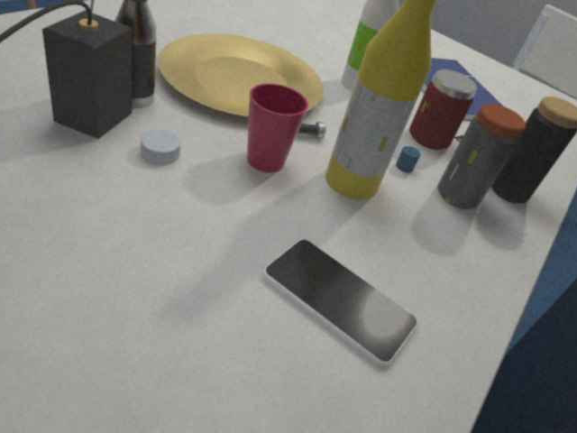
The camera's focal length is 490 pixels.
**Question:** What's the distance to the plate located at column 233, row 70 from the camera position? I need it in metres.
**Answer:** 0.820

**Question:** Checking: how far is the phone located at column 342, row 301 from my camera right now? I need it in metres.
**Answer:** 0.503

**Question:** Which one's nearer, the jar located at column 480, row 155 or pixel column 394, row 7?
**Answer:** jar located at column 480, row 155

**Question:** Is pixel column 79, row 345 nearer to the point the photo was taken from than the cup located at column 272, row 126?
**Answer:** Yes.

**Question:** How far off is pixel column 263, row 54 from whoever took this picture? I need it in metres.
**Answer:** 0.873

